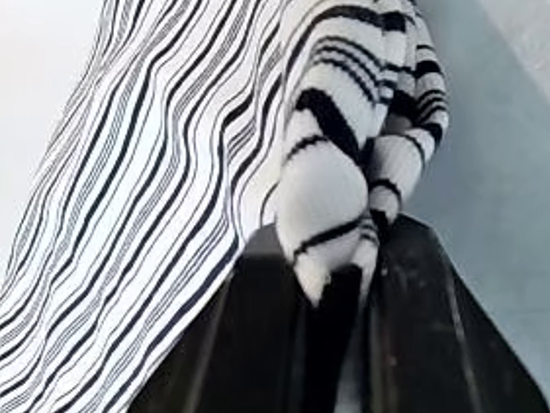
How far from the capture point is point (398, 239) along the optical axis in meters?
0.076

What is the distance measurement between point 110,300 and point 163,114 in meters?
0.064

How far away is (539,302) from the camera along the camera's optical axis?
85 mm

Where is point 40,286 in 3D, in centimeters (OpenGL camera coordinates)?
(-9.7, -3.4, -26.9)

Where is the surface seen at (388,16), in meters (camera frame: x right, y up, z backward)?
(0.019, 0.032, -0.098)

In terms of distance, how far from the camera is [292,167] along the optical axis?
74 millimetres

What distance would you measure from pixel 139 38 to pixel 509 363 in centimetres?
19.1

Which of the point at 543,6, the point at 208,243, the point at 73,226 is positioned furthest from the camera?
the point at 73,226

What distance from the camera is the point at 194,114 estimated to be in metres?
0.179

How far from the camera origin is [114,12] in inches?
9.48

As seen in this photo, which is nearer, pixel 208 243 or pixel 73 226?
pixel 208 243

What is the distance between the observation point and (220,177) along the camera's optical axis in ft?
0.527

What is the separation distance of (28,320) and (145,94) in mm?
128

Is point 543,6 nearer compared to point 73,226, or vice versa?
point 543,6

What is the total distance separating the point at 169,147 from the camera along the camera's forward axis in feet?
0.621

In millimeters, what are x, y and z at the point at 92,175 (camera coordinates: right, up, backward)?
(-67, 12, -236)

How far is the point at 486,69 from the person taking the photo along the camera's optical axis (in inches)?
3.83

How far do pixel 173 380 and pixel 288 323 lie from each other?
0.013 m

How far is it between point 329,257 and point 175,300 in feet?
0.364

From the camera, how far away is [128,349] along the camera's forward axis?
19.1cm

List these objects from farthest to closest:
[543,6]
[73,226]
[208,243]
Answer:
[73,226] > [208,243] > [543,6]

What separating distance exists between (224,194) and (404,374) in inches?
4.05
